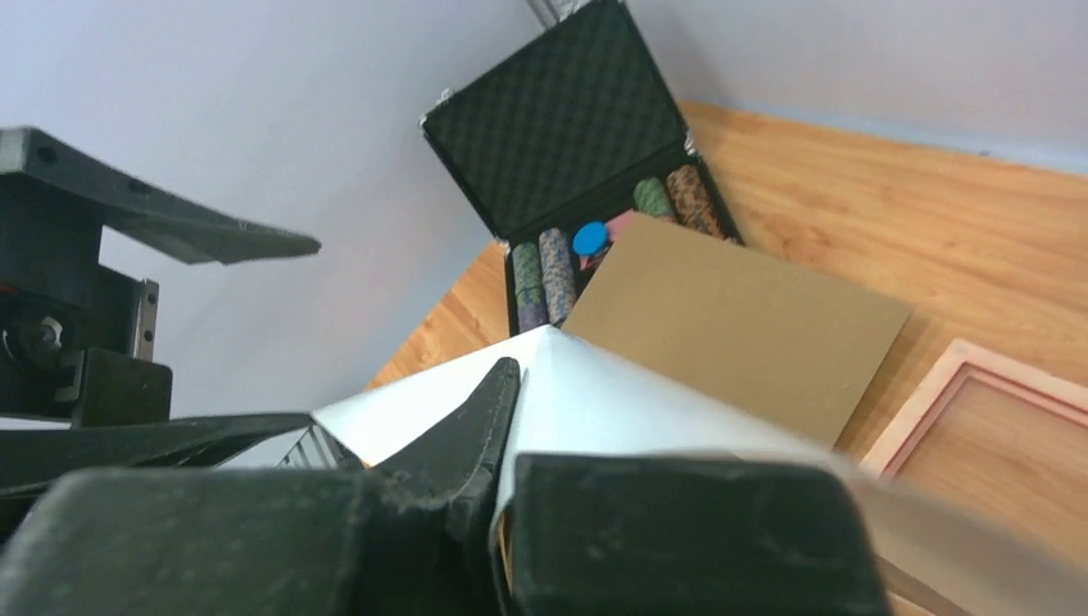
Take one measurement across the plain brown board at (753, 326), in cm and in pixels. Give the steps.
True size ≈ 29.6 cm
Opposite edges: (605, 261), (871, 378)
Size in pixels = √((871 − 605)² + (378 − 261)²) = 291 px
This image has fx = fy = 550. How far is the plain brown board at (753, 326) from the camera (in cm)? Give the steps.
Distance = focal length × true size ÷ size in pixels = 550 × 29.6 ÷ 291 = 55.9 cm
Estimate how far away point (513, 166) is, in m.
0.75
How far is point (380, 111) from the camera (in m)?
0.76
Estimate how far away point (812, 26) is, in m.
0.55
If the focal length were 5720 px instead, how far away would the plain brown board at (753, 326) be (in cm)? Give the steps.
Distance = focal length × true size ÷ size in pixels = 5720 × 29.6 ÷ 291 = 581.8 cm
